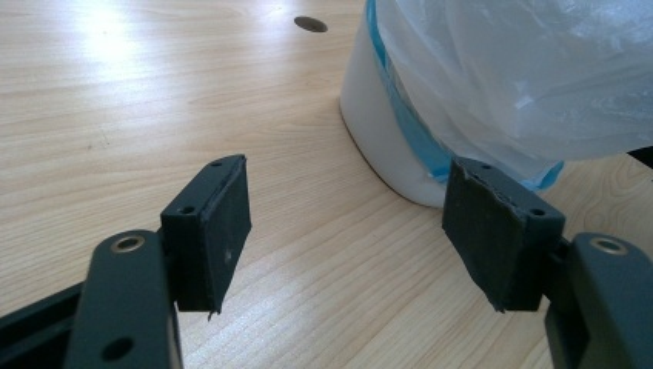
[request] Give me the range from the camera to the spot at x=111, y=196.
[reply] It's about 20.8 centimeters away.
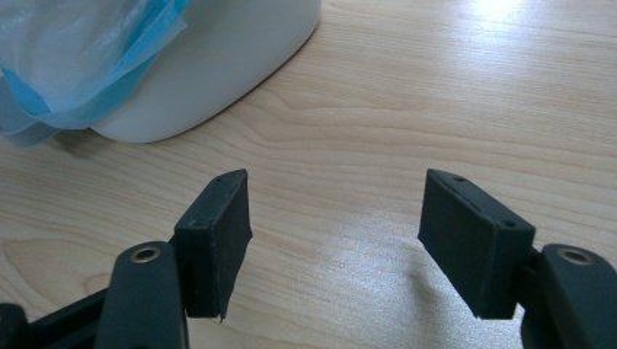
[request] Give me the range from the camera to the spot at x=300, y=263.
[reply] It's about 12.6 centimeters away.
